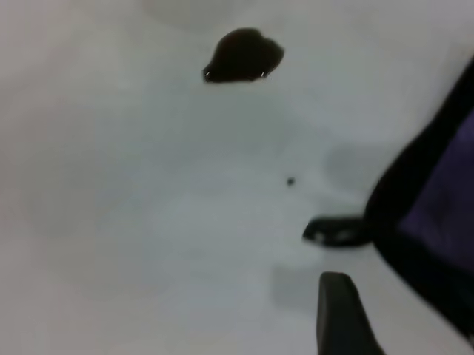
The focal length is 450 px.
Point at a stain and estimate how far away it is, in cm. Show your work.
Pixel: (246, 55)
Edges: (213, 56), (283, 52)
Apparent span = √((283 - 213)² + (56 - 52)²) = 70 px
Actual span ≈ 4.4 cm
Distance = focal length × actual span / apparent span = 450 × 4.4 / 70 = 28.3 cm
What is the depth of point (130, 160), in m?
0.29
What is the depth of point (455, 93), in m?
0.24
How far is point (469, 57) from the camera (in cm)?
25.3
